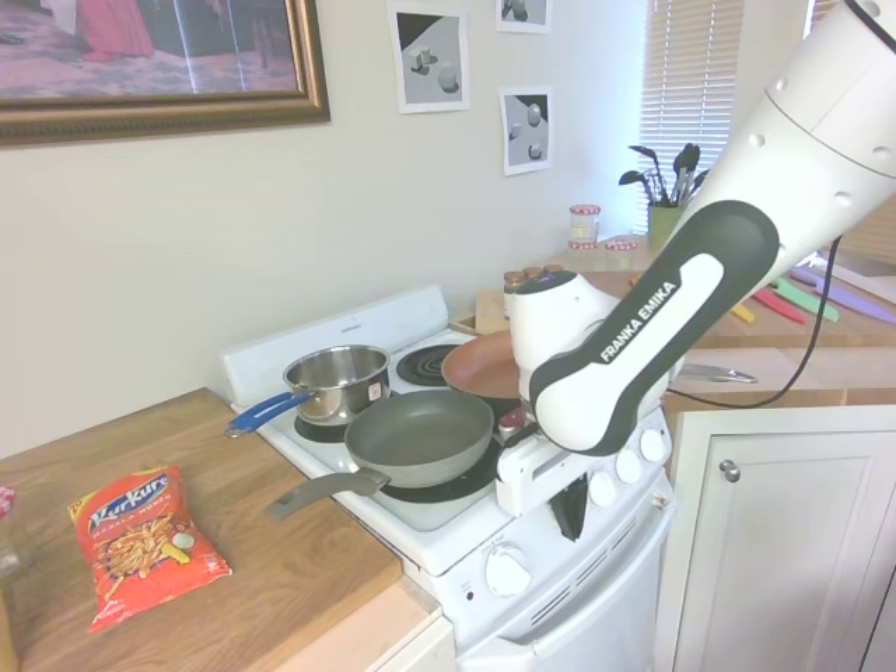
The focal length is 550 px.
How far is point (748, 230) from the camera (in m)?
0.355
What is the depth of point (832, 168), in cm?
33.9
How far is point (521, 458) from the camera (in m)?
0.595
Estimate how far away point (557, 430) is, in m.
0.475
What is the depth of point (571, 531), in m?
0.689
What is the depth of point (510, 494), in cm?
60.3
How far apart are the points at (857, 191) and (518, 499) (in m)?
0.417
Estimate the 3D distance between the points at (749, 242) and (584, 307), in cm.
20.0
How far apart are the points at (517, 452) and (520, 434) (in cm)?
2.0
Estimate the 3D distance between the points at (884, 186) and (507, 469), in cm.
40.8
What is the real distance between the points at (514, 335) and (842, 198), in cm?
31.3
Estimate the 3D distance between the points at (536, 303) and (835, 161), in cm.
27.3
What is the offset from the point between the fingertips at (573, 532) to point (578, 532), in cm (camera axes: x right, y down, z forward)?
0.5, -0.3, -0.8
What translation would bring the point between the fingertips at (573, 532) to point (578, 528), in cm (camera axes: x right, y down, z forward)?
0.5, -0.9, -1.1
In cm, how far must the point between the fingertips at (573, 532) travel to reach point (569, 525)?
3.2
